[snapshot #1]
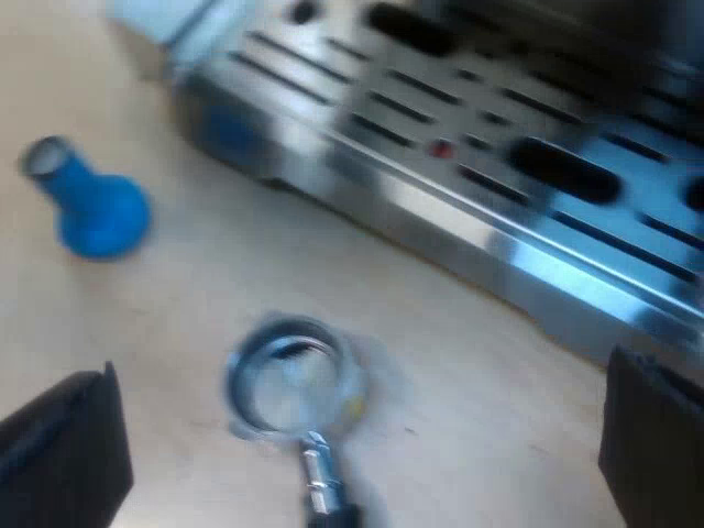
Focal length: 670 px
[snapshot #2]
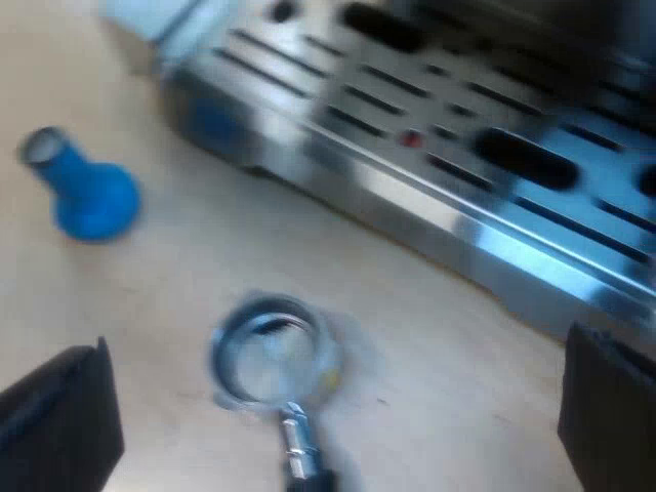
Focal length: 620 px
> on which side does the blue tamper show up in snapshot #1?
left
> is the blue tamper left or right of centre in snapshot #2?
left
